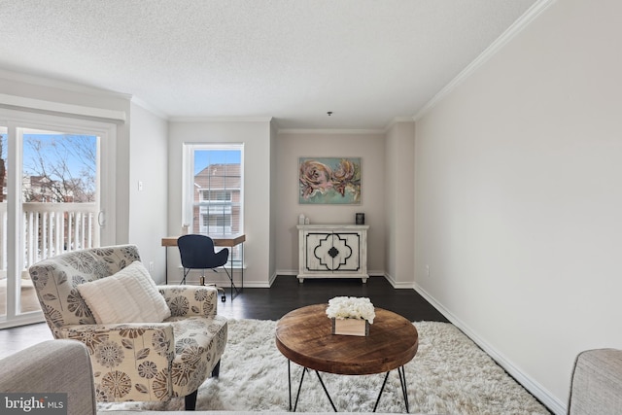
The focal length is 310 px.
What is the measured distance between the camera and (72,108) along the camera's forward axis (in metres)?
3.18

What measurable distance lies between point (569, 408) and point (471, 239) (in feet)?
6.51

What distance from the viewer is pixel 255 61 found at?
104 inches

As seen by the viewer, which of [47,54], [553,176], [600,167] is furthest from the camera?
[47,54]

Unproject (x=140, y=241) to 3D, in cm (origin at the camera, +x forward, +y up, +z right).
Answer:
(366, -41, -204)

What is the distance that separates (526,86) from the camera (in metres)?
1.97

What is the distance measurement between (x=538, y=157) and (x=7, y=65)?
429 centimetres

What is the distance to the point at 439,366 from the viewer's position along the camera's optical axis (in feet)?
7.04

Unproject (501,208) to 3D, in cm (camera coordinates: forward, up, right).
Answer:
(223, -1, 139)

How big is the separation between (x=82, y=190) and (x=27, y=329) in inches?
56.7

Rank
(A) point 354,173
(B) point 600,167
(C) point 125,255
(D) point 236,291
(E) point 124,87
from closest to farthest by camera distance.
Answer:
(B) point 600,167 < (C) point 125,255 < (E) point 124,87 < (D) point 236,291 < (A) point 354,173

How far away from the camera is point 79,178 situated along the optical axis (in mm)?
3383

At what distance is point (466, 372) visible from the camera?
82.0 inches

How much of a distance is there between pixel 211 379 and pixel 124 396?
611 millimetres

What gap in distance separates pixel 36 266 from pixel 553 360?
278cm

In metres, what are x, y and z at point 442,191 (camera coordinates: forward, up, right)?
(3.31, 0.17, 1.42)

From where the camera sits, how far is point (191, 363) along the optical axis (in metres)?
1.52

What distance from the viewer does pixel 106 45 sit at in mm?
2365

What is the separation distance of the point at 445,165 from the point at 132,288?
2991mm

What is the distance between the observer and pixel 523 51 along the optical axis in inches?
79.2

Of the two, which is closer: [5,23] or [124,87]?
[5,23]

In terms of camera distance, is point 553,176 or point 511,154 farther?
point 511,154
